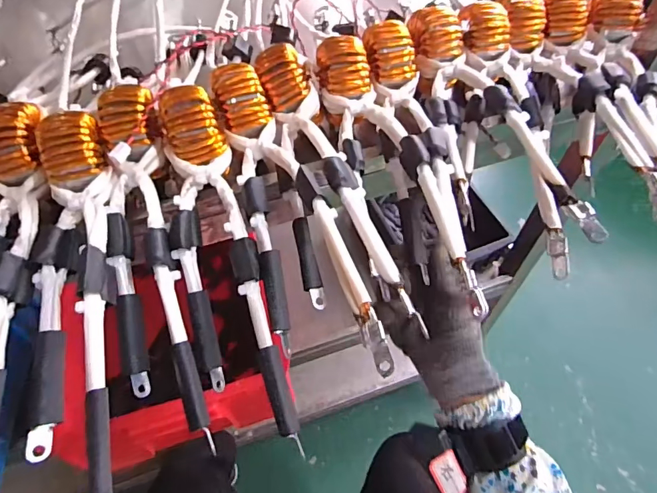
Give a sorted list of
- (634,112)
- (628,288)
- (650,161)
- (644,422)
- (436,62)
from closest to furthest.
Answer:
(650,161), (634,112), (436,62), (644,422), (628,288)

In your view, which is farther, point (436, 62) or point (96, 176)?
point (436, 62)

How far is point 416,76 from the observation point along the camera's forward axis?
414mm

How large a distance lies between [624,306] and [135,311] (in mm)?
1372

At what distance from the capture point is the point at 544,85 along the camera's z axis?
1.372 feet

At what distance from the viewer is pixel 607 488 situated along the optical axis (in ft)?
3.37

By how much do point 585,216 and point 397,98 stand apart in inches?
7.39

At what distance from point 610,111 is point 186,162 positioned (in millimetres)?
344

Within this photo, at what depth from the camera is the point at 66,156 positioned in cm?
33.9

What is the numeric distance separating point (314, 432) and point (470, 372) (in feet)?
2.91

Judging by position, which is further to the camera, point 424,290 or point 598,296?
point 598,296

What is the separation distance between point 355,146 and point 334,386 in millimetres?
829

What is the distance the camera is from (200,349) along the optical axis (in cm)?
32.0

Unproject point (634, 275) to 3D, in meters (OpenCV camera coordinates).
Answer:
(0.885, 0.084, 1.265)

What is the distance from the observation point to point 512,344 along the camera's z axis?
1.18 metres

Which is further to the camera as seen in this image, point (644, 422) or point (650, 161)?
point (644, 422)

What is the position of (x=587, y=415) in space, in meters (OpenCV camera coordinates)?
(0.666, 0.435, 1.124)

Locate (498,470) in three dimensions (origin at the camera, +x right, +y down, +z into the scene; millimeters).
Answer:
(131, 172, 337)

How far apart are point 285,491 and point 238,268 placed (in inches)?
37.01

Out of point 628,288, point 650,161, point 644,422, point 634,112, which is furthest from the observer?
point 628,288

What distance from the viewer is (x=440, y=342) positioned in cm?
35.9

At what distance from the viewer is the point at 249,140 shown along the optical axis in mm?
365

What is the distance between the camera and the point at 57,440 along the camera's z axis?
0.52 metres
